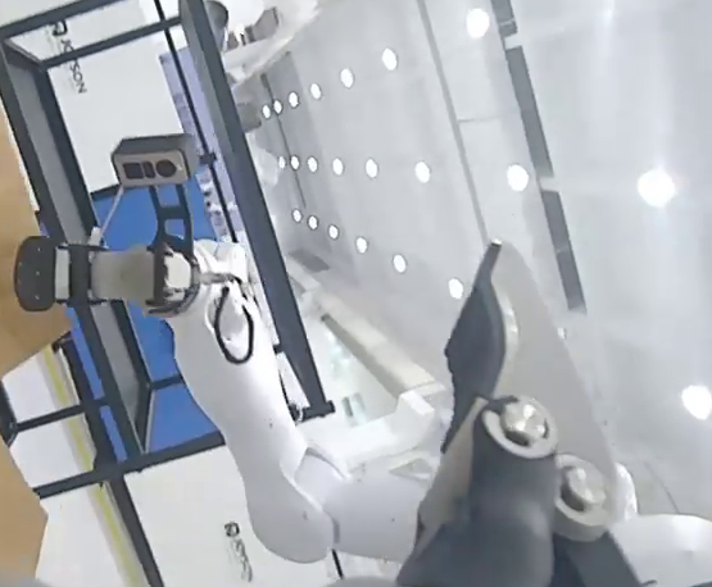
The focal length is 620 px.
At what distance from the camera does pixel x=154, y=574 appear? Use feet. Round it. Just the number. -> 11
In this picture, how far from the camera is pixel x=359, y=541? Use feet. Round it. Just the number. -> 2
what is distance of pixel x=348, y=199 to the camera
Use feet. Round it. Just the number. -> 23
